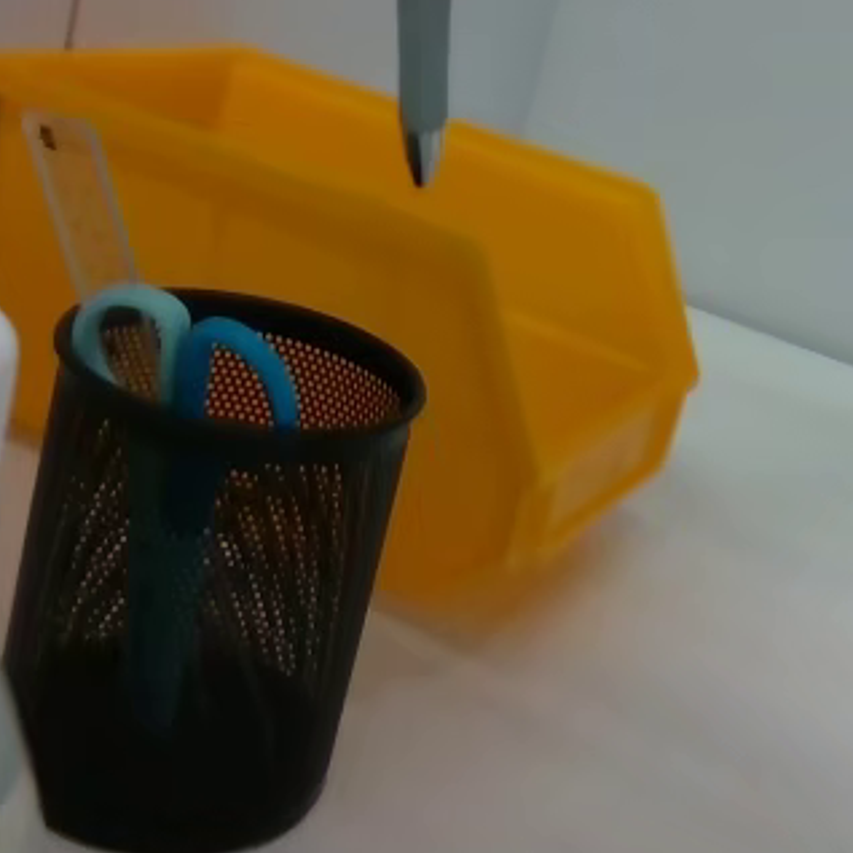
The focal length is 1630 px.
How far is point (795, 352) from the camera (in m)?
0.874
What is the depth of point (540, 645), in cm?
49.5
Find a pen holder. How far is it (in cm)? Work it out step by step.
Position in the image: (199, 553)
Endpoints: (24, 549), (368, 603)
Size in pixels = √((368 − 24)² + (603 − 549)²) = 348 px
Actual size ≈ 7.6 cm
Depth = focal length × actual size / size in pixels = 1630 × 7.6 / 348 = 35.6 cm
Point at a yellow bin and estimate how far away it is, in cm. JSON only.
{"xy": [521, 274], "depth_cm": 59.2}
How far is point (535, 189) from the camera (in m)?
0.586
